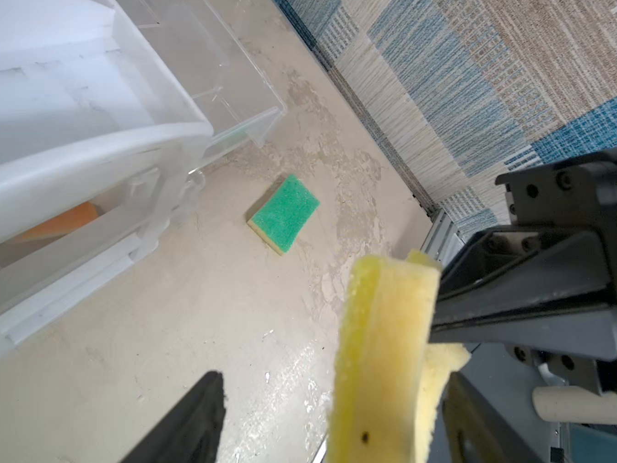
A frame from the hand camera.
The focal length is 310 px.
Q1. If the two objects were actually the same size, which would look smaller in the image, the green-topped sponge or the white drawer chest?
1) the green-topped sponge
2) the white drawer chest
A1. 1)

Q2. Would the green-topped sponge need a longer hook than the white drawer chest to pull it in to the camera?
1) yes
2) no
A2. 1)

Q3. If the robot kept only the right half of the image, would the white drawer chest still be visible?
1) no
2) yes
A3. 1)

Q4. Once the photo is flipped left to right, which side of the frame holds the white drawer chest, left or right?
1) right
2) left
A4. 1)

Q5. Going to the green-topped sponge and then back again, does the gripper move rightward first, in the camera's view?
1) yes
2) no
A5. 2)

